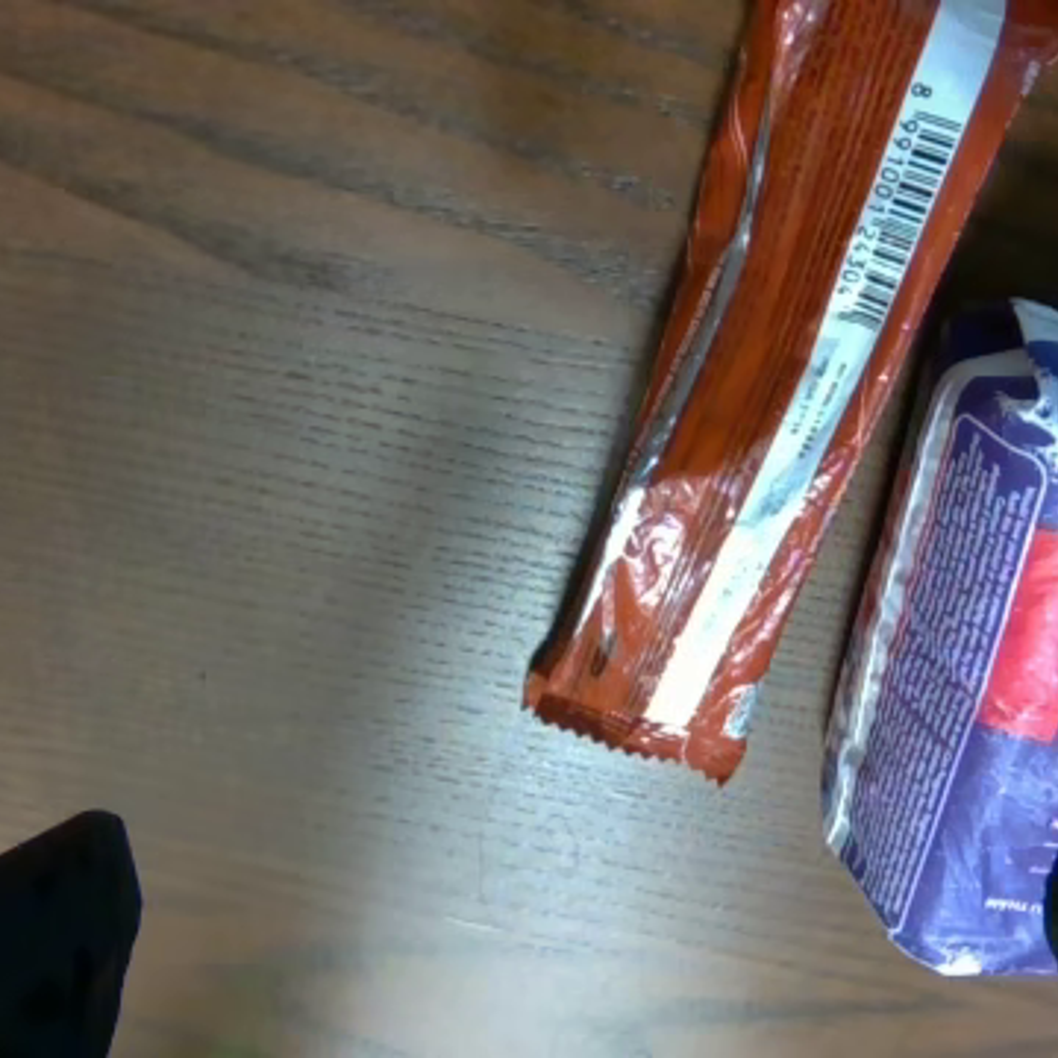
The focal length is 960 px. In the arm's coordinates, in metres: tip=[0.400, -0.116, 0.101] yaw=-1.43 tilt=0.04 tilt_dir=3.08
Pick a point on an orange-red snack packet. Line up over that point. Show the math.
Orange-red snack packet: pixel (880, 86)
Spot straight below the gripper: (590, 433)
Offset right in the picture ~ 0.042 m
Offset up in the picture ~ 0.067 m
Picture right, in the arm's axes = (cos(yaw), sin(yaw)) = (cos(-1.43), sin(-1.43)) = (0.140, -0.990)
Picture up, in the arm's axes = (-sin(yaw), cos(yaw)) = (0.990, 0.140)
Move = offset right * picture right + offset up * picture up = 0.042 * (0.140, -0.990) + 0.067 * (0.990, 0.140) = (0.072, -0.032) m
Target = tip + move = (0.400, -0.116) + (0.072, -0.032) = (0.472, -0.148) m
Length of the move = sqrt(0.072**2 + (-0.032)**2) = 0.079 m
Lined up already (within 0.02 m)? 0.079 >= 0.02, so no
